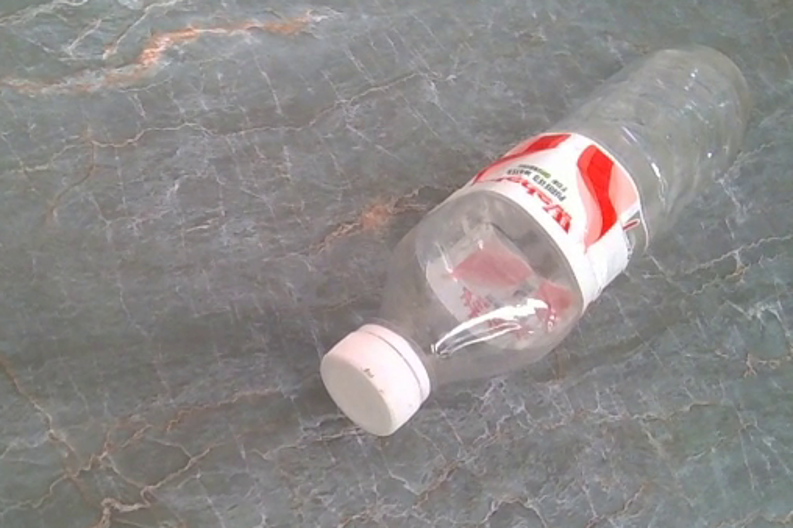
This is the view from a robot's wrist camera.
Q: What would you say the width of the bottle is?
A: 6 cm
